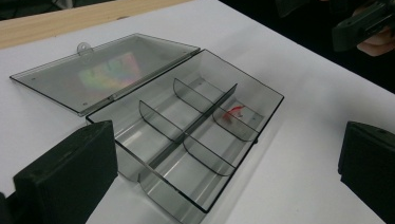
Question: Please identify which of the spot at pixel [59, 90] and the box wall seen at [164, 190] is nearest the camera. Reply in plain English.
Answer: the box wall seen at [164, 190]

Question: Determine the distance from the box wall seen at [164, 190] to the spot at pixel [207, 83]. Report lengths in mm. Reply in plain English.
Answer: 190mm

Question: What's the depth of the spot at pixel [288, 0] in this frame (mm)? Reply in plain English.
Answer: Somewhere near 252mm.

